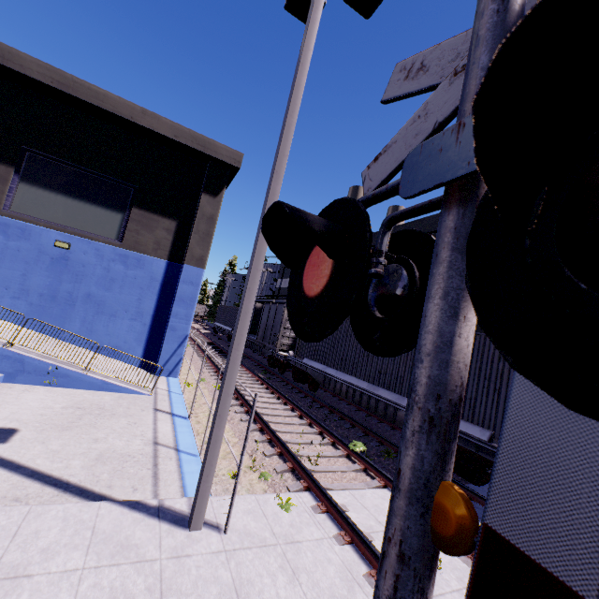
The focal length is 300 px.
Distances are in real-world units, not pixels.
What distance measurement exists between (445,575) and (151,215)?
48.3 feet

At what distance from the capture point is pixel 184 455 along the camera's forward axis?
667cm

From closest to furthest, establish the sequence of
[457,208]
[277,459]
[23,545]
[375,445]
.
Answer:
[457,208] → [23,545] → [277,459] → [375,445]

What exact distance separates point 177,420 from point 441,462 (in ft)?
29.5

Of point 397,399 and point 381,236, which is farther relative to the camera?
point 397,399

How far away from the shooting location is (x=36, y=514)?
4027mm

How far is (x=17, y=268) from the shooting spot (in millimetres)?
11344

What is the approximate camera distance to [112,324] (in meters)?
12.7

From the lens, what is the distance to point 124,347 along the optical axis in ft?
42.2

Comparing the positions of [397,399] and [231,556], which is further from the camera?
[397,399]

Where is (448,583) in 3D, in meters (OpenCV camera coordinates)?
(2.19, 4.17, 4.39)

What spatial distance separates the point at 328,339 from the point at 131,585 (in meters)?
12.0

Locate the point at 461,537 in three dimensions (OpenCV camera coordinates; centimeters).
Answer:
(47, 70, 88)

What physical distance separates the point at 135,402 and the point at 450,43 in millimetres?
10615

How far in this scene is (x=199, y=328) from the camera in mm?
48750

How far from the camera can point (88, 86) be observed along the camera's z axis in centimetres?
1145

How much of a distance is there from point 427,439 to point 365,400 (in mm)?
11115

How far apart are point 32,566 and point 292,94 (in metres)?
7.15

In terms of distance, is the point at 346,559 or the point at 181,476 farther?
the point at 181,476

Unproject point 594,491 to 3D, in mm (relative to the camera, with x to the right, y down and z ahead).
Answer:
(648, 422, 657)

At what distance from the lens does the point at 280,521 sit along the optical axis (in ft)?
16.3

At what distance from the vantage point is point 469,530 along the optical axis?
867mm

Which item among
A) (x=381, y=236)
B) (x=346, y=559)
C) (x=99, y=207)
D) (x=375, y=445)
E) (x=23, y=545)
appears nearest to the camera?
(x=381, y=236)
